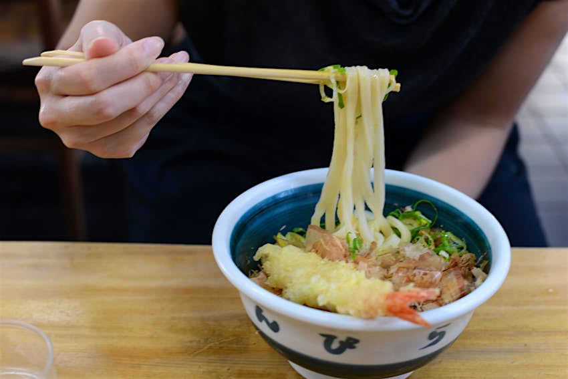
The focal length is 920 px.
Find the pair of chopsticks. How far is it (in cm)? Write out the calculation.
Pixel: (198, 69)
Opposite edges: (27, 58), (399, 85)
Size in pixels = sqrt((399 - 27)^2 + (85 - 58)^2) = 373 px
Real size ≈ 22.5 cm
Distance from the camera = focal length * real size / size in pixels = 920 * 22.5 / 373 = 55.5 cm
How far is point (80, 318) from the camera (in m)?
0.604
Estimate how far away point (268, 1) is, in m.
0.741
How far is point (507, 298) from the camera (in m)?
0.628
